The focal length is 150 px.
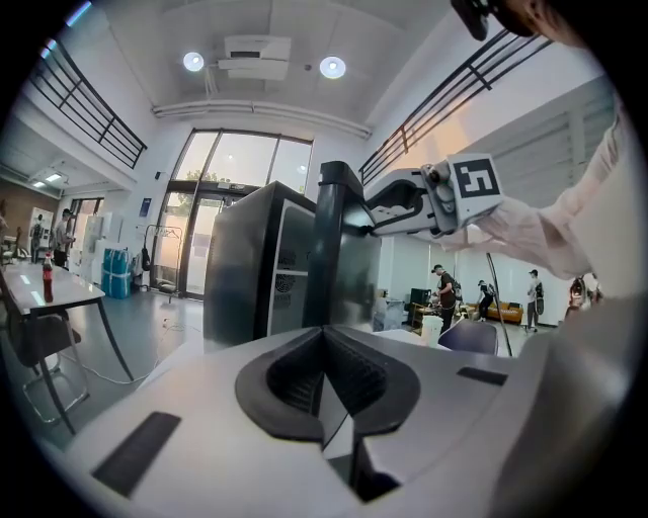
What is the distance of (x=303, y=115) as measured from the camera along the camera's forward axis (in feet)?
10.354

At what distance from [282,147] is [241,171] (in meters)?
1.301

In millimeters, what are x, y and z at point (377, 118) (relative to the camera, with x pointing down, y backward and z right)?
(-3500, -3062, 1401)

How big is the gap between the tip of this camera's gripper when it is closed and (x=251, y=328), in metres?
0.156

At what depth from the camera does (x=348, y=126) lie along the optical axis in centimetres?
347.3

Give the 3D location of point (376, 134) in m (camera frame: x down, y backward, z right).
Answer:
(-3.129, -3.264, 1.385)

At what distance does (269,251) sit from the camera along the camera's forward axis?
0.214 meters

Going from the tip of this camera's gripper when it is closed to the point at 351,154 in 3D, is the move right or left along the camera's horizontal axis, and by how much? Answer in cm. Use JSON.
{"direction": "right", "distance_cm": 78.2}

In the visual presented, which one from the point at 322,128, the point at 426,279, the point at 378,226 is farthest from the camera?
the point at 426,279

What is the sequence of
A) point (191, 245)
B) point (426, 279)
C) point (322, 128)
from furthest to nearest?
point (426, 279)
point (322, 128)
point (191, 245)

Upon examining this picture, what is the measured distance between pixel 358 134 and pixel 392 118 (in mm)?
1243

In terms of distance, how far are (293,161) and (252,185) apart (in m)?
1.244

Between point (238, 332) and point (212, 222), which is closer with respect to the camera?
point (238, 332)

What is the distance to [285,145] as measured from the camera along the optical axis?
360.4cm

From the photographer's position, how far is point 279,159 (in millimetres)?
3548

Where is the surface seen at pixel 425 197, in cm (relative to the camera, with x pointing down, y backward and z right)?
(-8.0, -18.7, 14.7)

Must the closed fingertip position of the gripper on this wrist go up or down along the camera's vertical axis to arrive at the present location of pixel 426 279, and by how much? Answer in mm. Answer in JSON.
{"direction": "down", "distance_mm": 783}

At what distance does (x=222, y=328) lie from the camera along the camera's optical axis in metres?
0.277

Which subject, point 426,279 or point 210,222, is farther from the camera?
point 426,279

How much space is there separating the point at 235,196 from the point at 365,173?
10.650ft

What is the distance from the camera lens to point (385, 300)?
326.1 cm

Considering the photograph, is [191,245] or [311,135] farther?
[311,135]

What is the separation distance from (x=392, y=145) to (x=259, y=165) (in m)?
3.116

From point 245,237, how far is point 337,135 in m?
4.813

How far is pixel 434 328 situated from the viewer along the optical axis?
53.0 centimetres

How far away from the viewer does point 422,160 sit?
1609 millimetres

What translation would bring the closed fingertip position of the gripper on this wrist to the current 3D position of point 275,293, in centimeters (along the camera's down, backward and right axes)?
(0.7, -10.9, -7.9)
